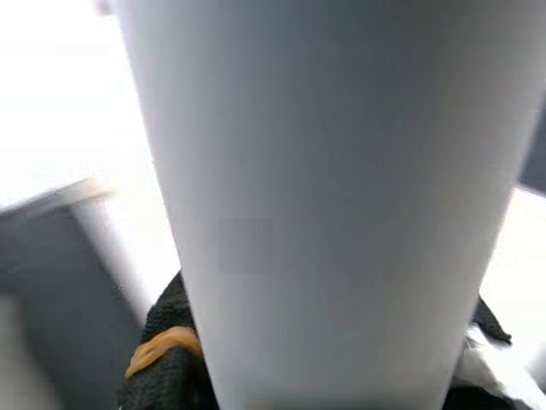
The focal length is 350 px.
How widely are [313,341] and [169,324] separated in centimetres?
2.9

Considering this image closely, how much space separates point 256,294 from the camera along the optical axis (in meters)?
0.053

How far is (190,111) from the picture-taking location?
0.045 metres

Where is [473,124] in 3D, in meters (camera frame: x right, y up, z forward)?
(0.025, 0.010, 0.042)

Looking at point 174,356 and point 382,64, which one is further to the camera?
point 174,356

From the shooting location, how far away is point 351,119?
0.040 meters

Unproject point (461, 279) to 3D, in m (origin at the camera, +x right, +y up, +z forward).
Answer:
(0.031, -0.012, 0.055)

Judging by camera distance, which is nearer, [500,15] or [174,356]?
[500,15]

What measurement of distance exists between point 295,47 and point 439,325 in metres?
0.050

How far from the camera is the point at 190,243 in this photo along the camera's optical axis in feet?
0.184

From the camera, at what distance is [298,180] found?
1.72 inches

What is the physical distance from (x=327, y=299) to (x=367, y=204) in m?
0.017

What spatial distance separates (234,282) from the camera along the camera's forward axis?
0.054 meters

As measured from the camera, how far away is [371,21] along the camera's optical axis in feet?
0.120

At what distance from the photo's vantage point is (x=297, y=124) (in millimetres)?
41

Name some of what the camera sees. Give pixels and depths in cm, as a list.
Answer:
- leg [325, 197]: 4.4 cm
